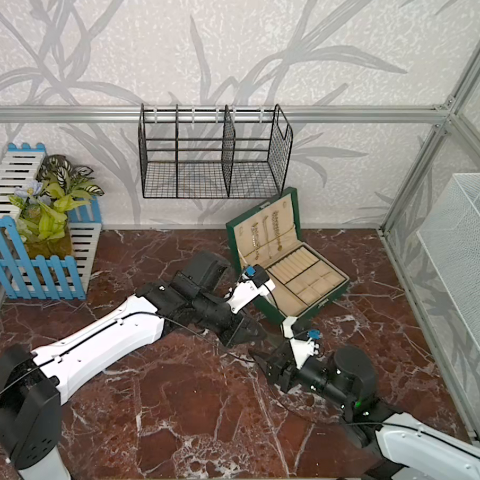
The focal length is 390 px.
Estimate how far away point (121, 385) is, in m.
0.908
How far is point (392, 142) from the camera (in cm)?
105.4
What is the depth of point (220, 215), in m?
1.250
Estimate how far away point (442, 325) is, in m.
1.029
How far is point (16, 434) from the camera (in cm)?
44.5
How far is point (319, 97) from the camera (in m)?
0.962
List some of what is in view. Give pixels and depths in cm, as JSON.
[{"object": "black wire basket", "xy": [186, 153], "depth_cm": 106.5}, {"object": "artificial plant in amber vase", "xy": [45, 207], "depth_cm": 90.4}]
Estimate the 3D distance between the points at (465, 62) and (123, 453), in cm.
115.1
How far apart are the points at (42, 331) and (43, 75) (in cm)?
62.0
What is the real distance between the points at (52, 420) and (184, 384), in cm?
49.5
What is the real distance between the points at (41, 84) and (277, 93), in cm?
56.4
